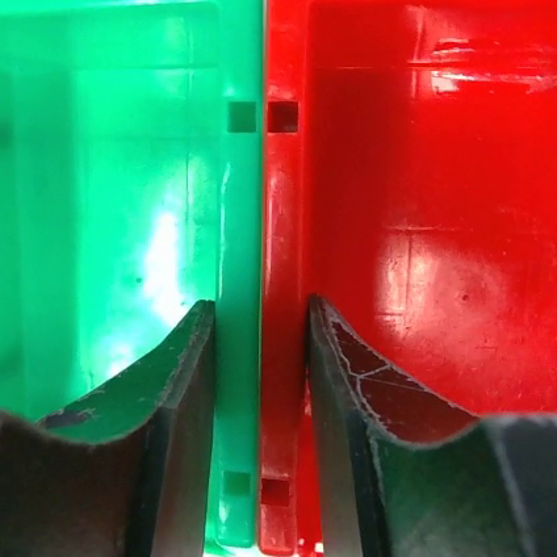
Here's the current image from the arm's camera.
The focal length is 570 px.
Is the target, the red plastic bin at (545, 185), left or right of where the fingers are? Return JSON. -> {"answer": "right"}
Determine the left-right offset of the green plastic bin at (34, 100) from the fingertips. (in mm) Return JSON. Use signs: + is left. -> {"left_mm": 81}
if the hand moves 100 mm straight ahead, does it still fall short of the red plastic bin at (545, 185)
Return JSON. -> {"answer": false}
Question for the scene: gripper goes 40 mm ahead in its facing direction — is the green plastic bin at (34, 100) still beyond it? Return JSON. -> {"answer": true}
